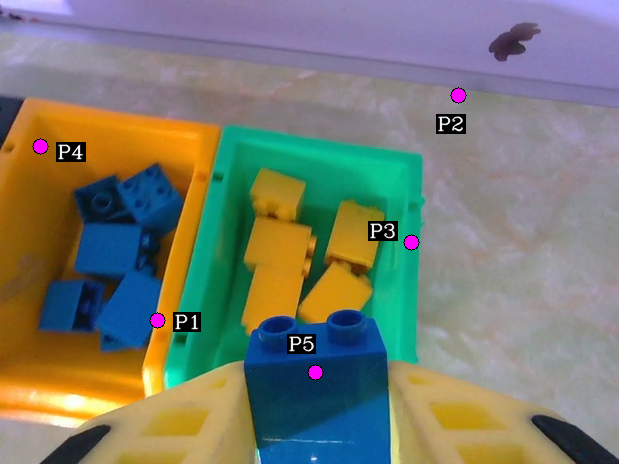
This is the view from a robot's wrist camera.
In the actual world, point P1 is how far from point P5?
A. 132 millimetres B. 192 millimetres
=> A
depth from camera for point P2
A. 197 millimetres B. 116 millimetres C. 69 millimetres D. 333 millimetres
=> D
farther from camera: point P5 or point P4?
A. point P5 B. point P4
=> B
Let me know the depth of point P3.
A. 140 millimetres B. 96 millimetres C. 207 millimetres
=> C
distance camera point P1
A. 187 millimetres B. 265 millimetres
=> A
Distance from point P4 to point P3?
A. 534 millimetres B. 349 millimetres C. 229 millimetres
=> C
